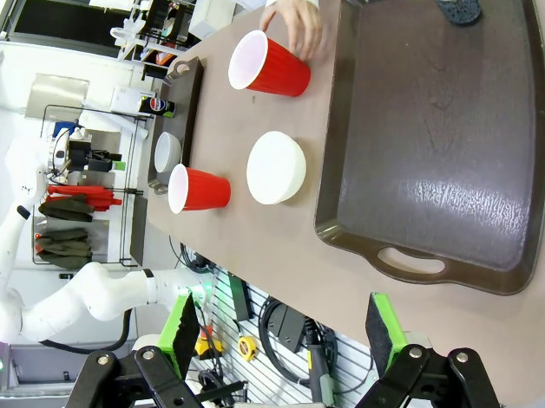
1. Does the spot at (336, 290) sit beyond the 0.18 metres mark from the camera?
yes
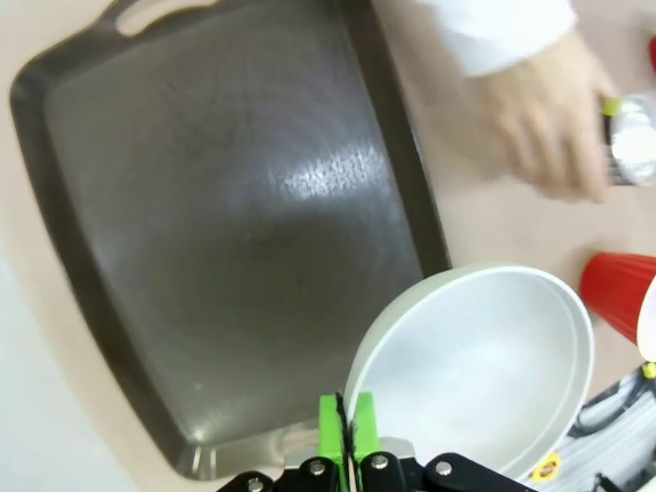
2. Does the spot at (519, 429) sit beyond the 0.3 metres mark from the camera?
no
